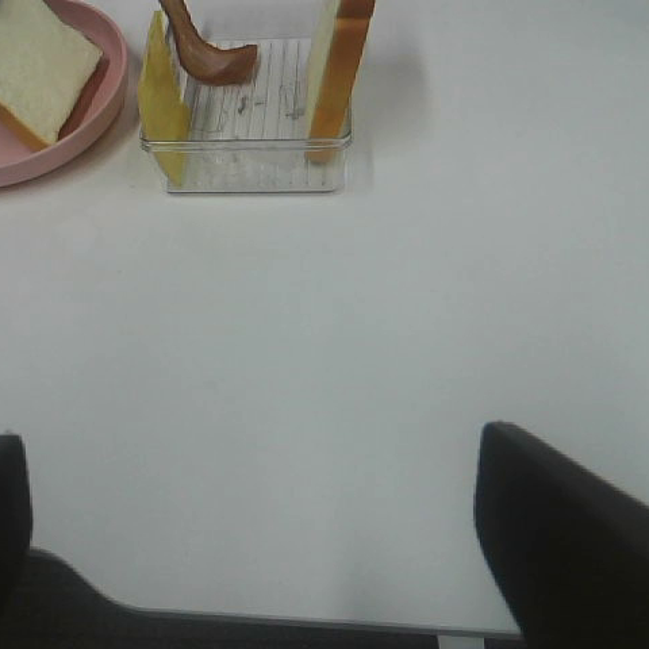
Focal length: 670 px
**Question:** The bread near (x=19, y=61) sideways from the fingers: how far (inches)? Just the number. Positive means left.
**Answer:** 5.8

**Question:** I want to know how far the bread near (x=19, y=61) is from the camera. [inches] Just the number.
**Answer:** 18.6

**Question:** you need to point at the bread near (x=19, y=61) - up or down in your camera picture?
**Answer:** up

